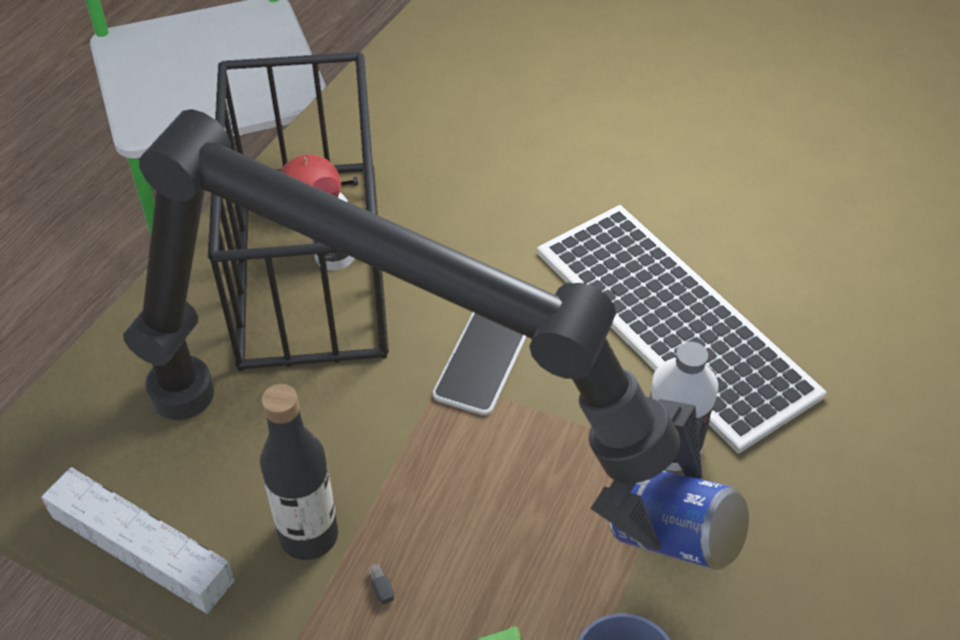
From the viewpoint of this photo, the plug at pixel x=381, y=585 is 44.2 in away.
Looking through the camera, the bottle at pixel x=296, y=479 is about 41.2 in away.
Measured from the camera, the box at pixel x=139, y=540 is 44.2 in away.
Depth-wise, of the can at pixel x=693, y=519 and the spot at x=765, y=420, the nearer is the can at pixel x=693, y=519.
